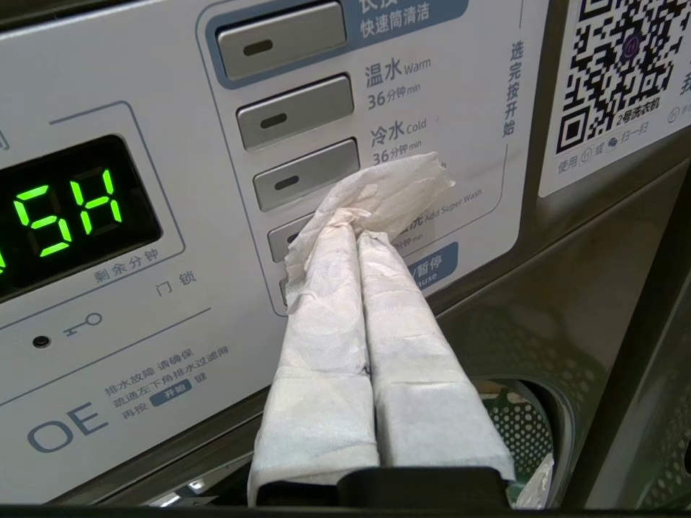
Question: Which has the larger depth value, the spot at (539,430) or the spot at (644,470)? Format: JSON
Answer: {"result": "spot at (644,470)"}

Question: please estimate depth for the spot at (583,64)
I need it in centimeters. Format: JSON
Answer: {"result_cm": 16.4}

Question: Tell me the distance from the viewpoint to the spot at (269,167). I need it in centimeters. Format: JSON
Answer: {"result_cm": 10.3}

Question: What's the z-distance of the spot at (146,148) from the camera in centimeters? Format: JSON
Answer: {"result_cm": 8.7}

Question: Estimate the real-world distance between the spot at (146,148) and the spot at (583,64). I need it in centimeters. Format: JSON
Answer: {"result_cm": 14.7}

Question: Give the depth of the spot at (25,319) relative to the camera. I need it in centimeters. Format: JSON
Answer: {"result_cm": 9.1}

